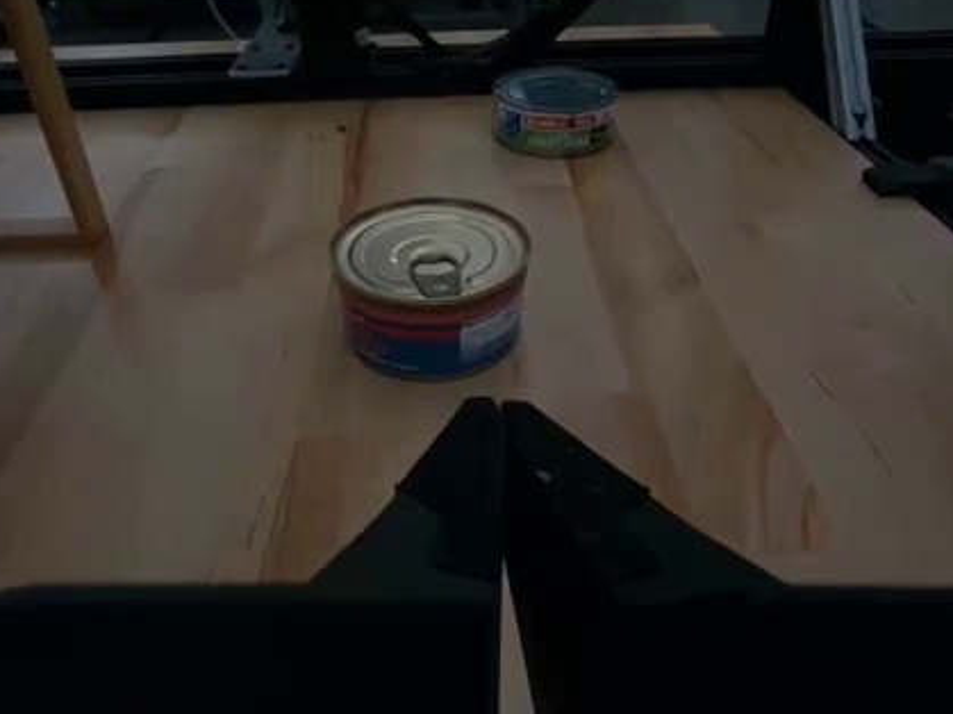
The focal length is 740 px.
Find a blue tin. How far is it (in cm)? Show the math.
Location: (556, 110)
Opposite edges: (493, 108), (613, 114)
Span in pixels = sqrt((613 - 493)^2 + (114 - 108)^2) = 120 px
Physical span: about 8.0 cm
Distance from the camera = focal length * physical span / span in pixels = 740 * 8.0 / 120 = 49.3 cm
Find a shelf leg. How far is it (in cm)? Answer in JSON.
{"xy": [48, 89], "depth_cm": 36.1}
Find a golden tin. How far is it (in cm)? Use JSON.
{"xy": [433, 285], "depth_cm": 29.2}
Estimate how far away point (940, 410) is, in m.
0.28
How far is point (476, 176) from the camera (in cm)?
46.8
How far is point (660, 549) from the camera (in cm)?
6.4
